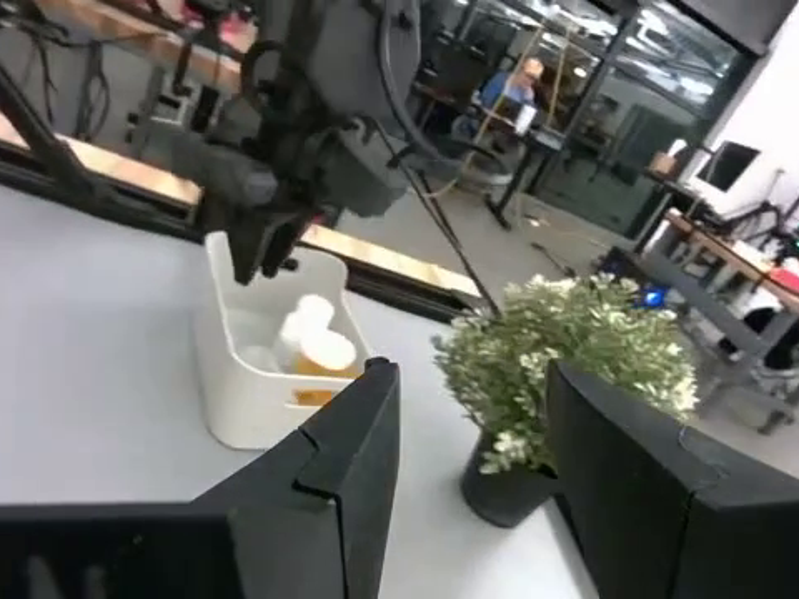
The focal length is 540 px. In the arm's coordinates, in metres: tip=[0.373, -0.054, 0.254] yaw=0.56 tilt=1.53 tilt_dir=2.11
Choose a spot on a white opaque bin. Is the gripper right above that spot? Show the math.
White opaque bin: pixel (255, 415)
Going straight down, the gripper lands: below the picture
Offset right in the picture ≈ -0.049 m
Offset up in the picture ≈ 0.221 m
Picture right, in the arm's axes = (cos(yaw), sin(yaw)) = (cos(0.56), sin(0.56)) = (0.847, 0.531)
Picture up, in the arm's axes = (-sin(yaw), cos(yaw)) = (-0.531, 0.847)
Move = offset right × picture right + offset up × picture up = -0.049 × (0.847, 0.531) + 0.221 × (-0.531, 0.847) = (-0.159, 0.161) m
New position = tip + move = (0.373, -0.054) + (-0.159, 0.161) = (0.214, 0.107) m
Length of the move = √((-0.159)² + 0.161²) = 0.226 m
Lined up (within 0.02 m)? 0.226 ≥ 0.02, so no
